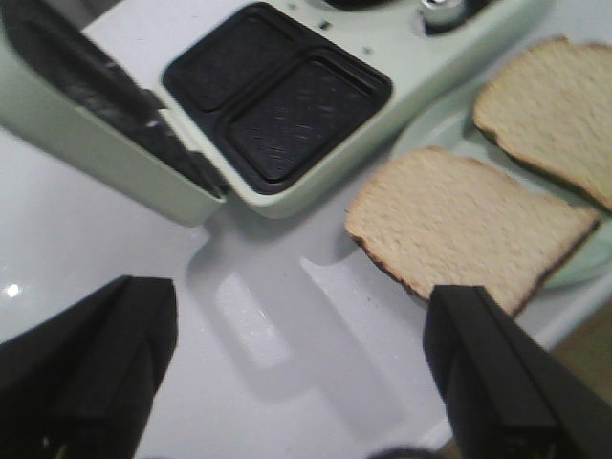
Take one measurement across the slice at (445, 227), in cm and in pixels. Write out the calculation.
Actual size ≈ 13.4 cm
Endpoints: (360, 191), (551, 272)
Size in pixels = √((551 − 360)² + (272 − 191)²) = 207 px
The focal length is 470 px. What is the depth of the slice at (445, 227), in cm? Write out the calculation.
Depth = focal length × actual size / size in pixels = 470 × 13.4 / 207 = 30.4 cm
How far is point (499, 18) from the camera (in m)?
0.362
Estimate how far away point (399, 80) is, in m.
0.363
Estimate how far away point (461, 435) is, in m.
0.086
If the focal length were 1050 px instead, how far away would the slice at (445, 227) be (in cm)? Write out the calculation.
Depth = focal length × actual size / size in pixels = 1050 × 13.4 / 207 = 68.0 cm
